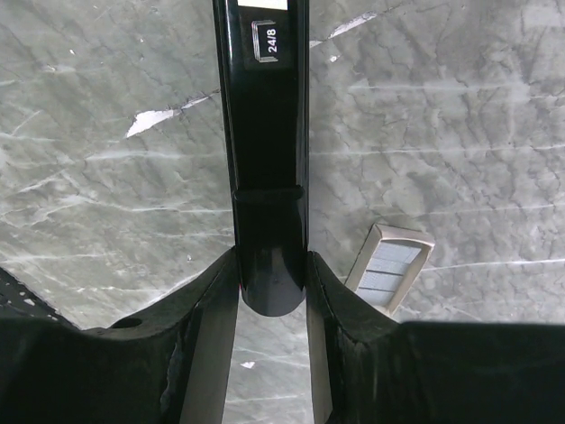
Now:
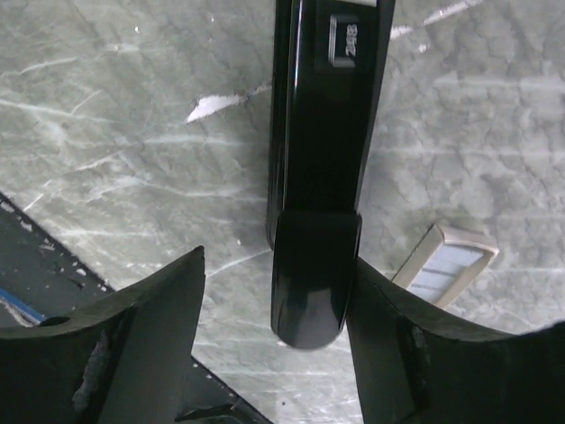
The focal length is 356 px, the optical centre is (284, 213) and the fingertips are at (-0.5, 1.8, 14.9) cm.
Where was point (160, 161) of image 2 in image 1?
[104, 178]
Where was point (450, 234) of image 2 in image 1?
[388, 231]
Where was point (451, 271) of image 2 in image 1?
[397, 270]
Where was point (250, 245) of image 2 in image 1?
[201, 259]
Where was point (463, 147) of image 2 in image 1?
[386, 148]
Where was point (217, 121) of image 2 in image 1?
[155, 135]
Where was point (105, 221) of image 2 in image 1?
[52, 244]
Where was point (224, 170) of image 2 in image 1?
[167, 183]
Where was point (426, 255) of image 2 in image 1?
[369, 255]
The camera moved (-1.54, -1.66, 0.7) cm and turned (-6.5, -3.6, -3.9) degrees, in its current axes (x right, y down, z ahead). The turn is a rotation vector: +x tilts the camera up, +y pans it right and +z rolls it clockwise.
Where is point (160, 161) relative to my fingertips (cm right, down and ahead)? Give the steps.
Match in image 1: (104, 178)
Lens distortion: small
Without the rotation = (104, 178) rotated by (6.5, 3.6, 3.9) degrees = (132, 127)
Disparity in y = 127 - 161 = -34 px
Pixels from centre = 127 - 213 = -86 px
Depth = (focal length * move down - pixels from centre * move ahead) / disparity = (356 * (-1.66) - (-86) * 0.7) / (-34) = (-590.96 - (-60.2)) / (-34) = -530.76 / (-34) = 15.6 cm
Right of the camera = (x - centre x) * depth / focal length = (160 - 284) * 15.6 / 356 = -5.4 cm
Down from the camera = (y - centre y) * depth / focal length = (161 - 213) * 15.6 / 356 = -2.3 cm
From the fingertips = (right, down, depth) - fingertips = (-5.4, -2.3, 15.6) - (-0.5, 1.8, 14.9) = (-4.9, -4.1, 0.7) cm
Is that point where the fingertips would close? no
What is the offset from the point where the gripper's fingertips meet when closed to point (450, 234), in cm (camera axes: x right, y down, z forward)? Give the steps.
Match in image 1: (388, 231)
Lens distortion: small
Without the rotation = (388, 231) rotated by (6.5, 3.6, 3.9) degrees = (413, 198)
Disparity in x = 413 - 450 = -37 px
Pixels from centre = 413 - 284 = 129 px
Depth = (focal length * move right - pixels from centre * move ahead) / disparity = (356 * (-1.54) - 129 * 0.7) / (-37) = (-548.24 - 90.3) / (-37) = -638.54 / (-37) = 17.3 cm
Right of the camera = (x - centre x) * depth / focal length = (450 - 284) * 17.3 / 356 = 8.1 cm
Down from the camera = (y - centre y) * depth / focal length = (234 - 213) * 17.3 / 356 = 1.0 cm
From the fingertips = (right, down, depth) - fingertips = (8.1, 1.0, 17.3) - (-0.5, 1.8, 14.9) = (8.6, -0.8, 2.4) cm
Is that point where the fingertips would close? no
